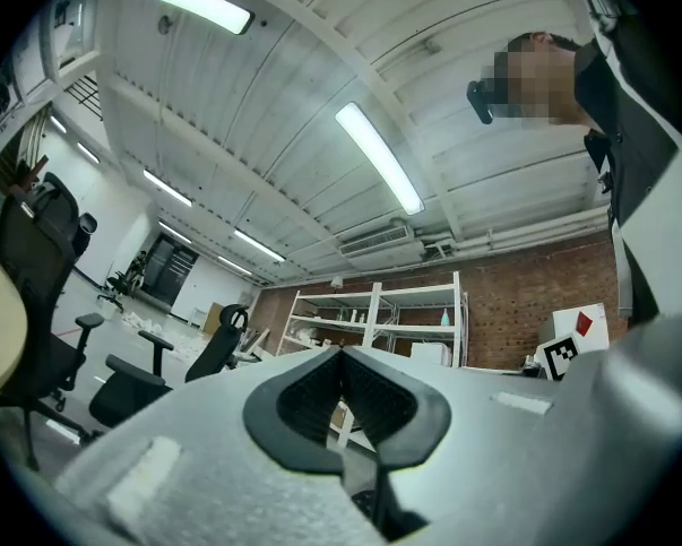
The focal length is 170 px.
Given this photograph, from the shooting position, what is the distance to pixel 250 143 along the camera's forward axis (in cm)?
156.8

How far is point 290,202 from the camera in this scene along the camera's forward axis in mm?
2374

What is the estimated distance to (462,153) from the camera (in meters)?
1.20

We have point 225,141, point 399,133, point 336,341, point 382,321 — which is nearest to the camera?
point 399,133

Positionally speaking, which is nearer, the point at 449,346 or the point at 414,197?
the point at 414,197

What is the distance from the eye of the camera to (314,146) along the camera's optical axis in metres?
1.54

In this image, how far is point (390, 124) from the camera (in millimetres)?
1180

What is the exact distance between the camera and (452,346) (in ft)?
5.76

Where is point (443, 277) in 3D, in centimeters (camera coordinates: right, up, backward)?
(147.5, -7.9, -223.9)

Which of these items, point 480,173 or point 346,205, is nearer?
point 480,173

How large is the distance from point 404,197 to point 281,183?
5.495 ft

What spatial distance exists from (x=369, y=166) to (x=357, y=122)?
70.5 centimetres

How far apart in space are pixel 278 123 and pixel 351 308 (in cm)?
294.0

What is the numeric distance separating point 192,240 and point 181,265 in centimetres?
120.3

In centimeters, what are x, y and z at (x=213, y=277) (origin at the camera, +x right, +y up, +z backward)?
(-449.0, -21.5, -514.8)

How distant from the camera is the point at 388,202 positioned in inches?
80.08

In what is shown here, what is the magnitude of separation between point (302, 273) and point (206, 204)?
3.00 m

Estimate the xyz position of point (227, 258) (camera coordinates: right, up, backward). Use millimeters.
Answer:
(-3627, 435, -4835)

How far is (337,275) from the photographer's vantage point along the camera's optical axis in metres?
3.92

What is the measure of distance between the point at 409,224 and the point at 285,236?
7.937 feet

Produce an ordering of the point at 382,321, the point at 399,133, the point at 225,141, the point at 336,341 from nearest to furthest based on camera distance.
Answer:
the point at 399,133
the point at 225,141
the point at 382,321
the point at 336,341

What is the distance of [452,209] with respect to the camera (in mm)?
1739

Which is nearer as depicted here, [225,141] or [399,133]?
[399,133]
